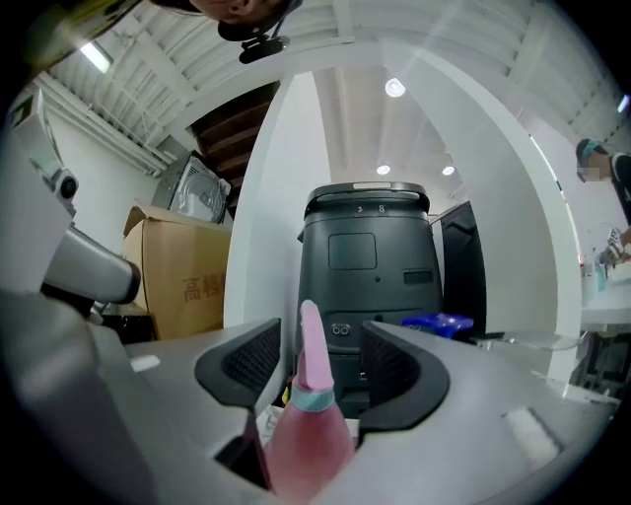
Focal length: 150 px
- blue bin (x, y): Can't see any blue bin
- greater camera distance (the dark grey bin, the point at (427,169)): The point at (427,169)
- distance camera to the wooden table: Not in view
